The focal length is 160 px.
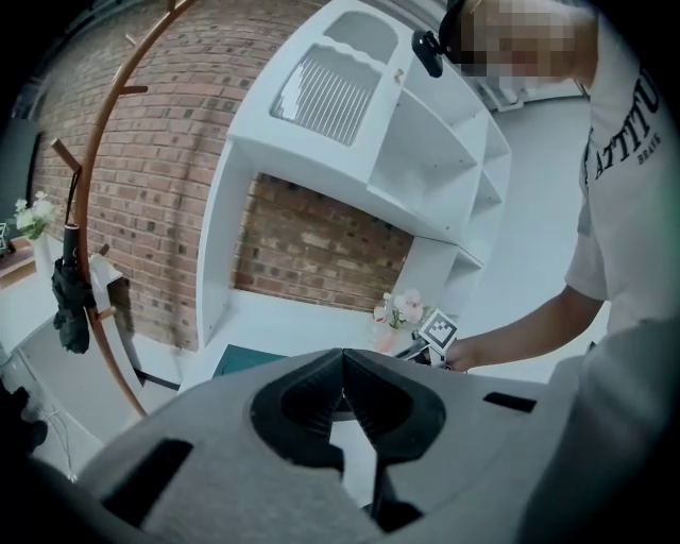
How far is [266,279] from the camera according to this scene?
2.080 feet

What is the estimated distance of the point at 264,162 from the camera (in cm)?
33.6

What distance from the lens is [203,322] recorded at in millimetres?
318

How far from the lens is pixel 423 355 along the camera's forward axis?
279mm

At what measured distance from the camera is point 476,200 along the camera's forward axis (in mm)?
623

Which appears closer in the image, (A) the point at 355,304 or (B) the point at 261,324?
(B) the point at 261,324

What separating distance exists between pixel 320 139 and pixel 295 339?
57.7cm

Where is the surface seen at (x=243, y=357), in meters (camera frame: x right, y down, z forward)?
(-0.222, 0.197, 0.309)

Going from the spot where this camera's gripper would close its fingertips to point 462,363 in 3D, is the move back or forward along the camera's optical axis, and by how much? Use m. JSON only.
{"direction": "forward", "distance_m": 0.140}

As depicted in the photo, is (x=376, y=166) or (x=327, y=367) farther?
(x=376, y=166)

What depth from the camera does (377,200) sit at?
390 millimetres

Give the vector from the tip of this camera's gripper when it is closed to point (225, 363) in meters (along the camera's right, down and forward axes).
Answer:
(-0.254, 0.144, 0.162)

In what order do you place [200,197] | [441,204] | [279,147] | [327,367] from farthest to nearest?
[441,204]
[200,197]
[279,147]
[327,367]

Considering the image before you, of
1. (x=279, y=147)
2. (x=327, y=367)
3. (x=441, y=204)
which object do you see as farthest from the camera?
(x=441, y=204)

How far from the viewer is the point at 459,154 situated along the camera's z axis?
0.42m

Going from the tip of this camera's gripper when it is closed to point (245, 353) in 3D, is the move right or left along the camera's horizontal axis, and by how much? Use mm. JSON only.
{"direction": "left", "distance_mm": 232}

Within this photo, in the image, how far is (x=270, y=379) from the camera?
0.210 feet

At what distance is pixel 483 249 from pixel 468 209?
27.6 cm

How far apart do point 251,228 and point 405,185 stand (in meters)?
0.65

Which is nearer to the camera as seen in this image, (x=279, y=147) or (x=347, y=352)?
(x=347, y=352)

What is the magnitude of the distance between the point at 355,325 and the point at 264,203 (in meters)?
0.65

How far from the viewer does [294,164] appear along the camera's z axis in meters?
0.31

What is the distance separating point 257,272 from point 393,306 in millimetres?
549

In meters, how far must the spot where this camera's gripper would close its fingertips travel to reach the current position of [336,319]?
0.60

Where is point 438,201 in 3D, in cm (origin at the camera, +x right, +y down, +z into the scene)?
(40.3, -29.2, 57.4)

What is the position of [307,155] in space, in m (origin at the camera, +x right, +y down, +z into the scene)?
(-0.063, -0.219, 0.260)

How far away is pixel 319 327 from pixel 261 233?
17.37 inches
